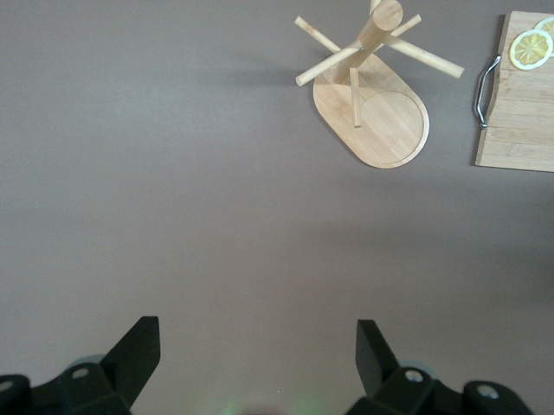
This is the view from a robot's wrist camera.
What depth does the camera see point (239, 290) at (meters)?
0.644 m.
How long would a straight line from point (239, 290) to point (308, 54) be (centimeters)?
43.8 cm.
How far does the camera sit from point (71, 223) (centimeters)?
62.7 cm.
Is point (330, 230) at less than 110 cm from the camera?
Yes.
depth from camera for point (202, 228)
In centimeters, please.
62.0 cm.
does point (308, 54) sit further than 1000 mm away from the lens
No.
